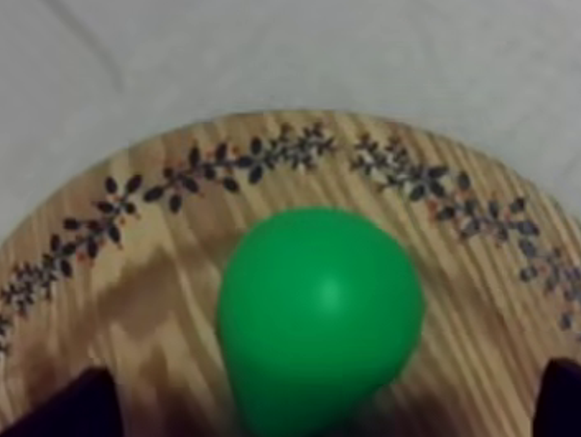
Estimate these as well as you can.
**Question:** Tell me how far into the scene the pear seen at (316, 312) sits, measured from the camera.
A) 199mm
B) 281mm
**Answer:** A) 199mm

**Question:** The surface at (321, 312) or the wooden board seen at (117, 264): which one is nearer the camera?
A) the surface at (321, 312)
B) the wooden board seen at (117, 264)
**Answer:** A) the surface at (321, 312)

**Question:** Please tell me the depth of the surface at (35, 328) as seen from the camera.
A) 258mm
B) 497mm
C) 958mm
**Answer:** A) 258mm

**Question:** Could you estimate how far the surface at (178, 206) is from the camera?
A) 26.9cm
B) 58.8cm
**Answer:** A) 26.9cm

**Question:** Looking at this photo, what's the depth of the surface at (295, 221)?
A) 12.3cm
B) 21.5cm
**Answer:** B) 21.5cm

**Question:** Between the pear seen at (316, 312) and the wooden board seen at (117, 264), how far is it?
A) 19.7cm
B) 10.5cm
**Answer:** B) 10.5cm

